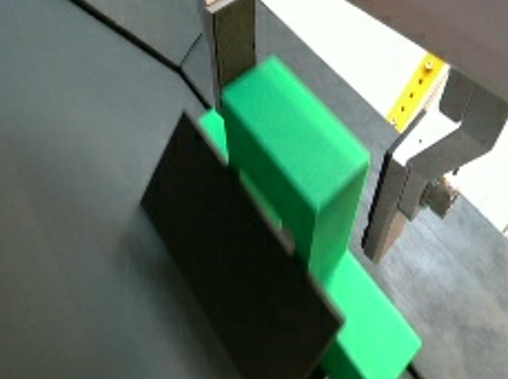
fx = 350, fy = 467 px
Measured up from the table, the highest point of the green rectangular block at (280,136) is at 9.1 cm.
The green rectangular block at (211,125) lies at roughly 21.7 cm from the camera.
